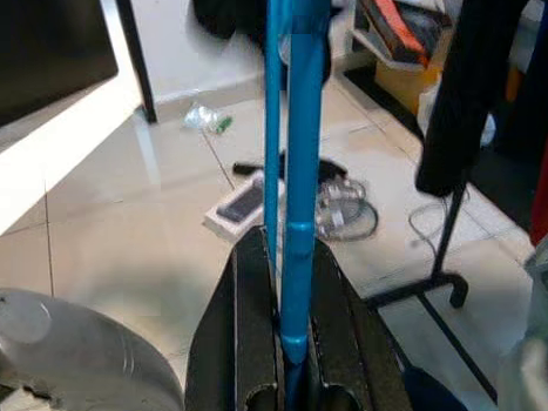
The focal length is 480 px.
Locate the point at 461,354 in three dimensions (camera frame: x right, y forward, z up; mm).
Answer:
(356, 954, -282)

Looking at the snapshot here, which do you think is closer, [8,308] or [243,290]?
[243,290]

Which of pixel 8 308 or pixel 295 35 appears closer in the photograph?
pixel 295 35

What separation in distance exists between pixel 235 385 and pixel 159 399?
0.505 metres

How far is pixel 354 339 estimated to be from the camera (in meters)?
0.075

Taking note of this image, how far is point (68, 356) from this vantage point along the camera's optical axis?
0.402 meters

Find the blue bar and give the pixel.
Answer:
(303, 137)

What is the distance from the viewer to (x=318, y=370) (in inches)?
2.76

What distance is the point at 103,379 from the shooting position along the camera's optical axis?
44.2 centimetres

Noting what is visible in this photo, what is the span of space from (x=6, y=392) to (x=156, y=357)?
16.5 centimetres

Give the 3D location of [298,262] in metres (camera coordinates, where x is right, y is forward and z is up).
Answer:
(0.003, 0.065, -0.008)

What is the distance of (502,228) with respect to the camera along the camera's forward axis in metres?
1.184

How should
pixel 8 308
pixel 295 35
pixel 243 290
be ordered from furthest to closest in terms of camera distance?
pixel 8 308, pixel 243 290, pixel 295 35

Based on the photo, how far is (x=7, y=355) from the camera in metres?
0.355

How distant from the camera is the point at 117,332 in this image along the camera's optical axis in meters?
0.469

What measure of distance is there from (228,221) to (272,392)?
4.138 feet

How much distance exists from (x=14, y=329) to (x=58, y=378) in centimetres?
6.4

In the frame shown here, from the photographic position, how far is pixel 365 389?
6.9 cm
